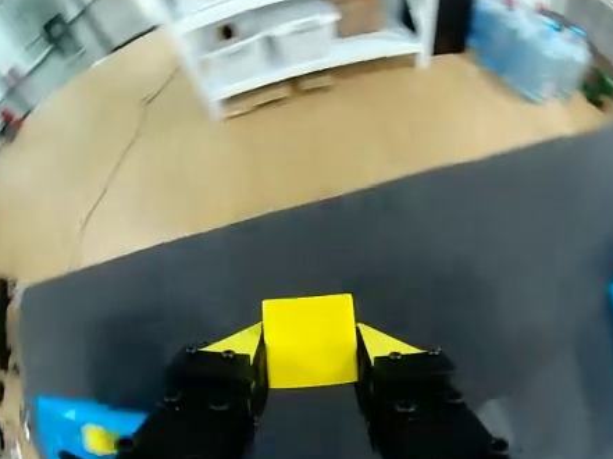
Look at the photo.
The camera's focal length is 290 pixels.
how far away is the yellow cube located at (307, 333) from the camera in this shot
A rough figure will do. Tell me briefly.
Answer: Approximately 4 in.
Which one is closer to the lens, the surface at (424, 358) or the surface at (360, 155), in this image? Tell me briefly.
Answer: The surface at (424, 358) is the nearer one.
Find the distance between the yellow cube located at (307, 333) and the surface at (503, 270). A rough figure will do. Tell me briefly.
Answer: That's roughly 8 in.
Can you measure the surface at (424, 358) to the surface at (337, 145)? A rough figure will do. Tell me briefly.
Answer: Roughly 47 in in a straight line.
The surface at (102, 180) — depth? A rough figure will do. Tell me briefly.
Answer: Looks like 53 in.
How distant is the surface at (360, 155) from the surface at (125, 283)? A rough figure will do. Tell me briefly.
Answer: ~41 in
